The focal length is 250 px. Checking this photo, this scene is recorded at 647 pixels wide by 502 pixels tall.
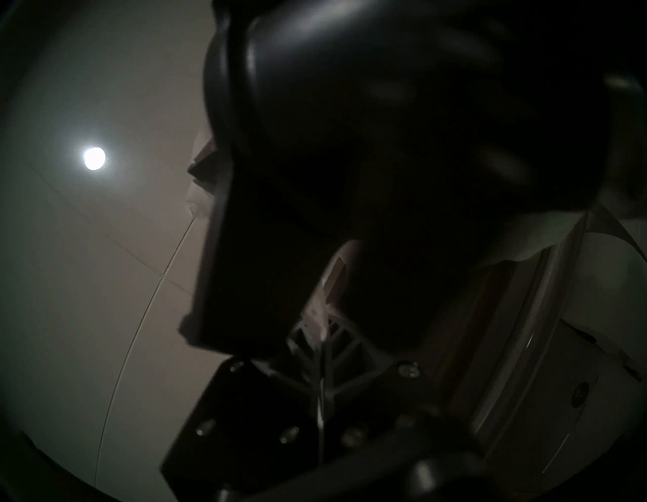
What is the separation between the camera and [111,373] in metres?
0.26

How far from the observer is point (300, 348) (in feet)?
0.31

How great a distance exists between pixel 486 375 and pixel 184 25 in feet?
2.12

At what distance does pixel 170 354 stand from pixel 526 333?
0.37 meters

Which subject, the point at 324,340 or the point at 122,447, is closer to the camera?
the point at 324,340

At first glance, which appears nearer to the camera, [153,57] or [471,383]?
[471,383]

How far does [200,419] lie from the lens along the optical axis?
57 mm

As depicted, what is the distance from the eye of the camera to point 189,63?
0.30m

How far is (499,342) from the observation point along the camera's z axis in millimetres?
247

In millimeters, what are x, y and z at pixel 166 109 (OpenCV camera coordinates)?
(-214, -196, 297)

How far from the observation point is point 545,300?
7.62 inches

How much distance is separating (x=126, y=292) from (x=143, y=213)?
0.329ft

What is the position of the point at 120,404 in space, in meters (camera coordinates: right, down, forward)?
(-0.263, 0.197, 0.258)

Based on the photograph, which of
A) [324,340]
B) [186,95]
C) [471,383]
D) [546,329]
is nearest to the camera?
[324,340]

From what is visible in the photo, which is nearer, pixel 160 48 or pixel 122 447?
pixel 122 447

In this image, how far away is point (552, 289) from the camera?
0.19 meters

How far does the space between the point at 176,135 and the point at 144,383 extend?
315 millimetres

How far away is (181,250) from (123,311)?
0.364ft

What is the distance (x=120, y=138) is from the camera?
29.6 centimetres

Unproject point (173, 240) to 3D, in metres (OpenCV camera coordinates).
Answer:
(-0.177, -0.014, 0.278)

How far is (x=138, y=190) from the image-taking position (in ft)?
0.94

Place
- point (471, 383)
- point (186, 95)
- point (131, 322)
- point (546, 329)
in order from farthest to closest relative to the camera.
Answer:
point (186, 95) > point (131, 322) > point (471, 383) > point (546, 329)

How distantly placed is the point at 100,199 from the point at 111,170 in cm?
4.3
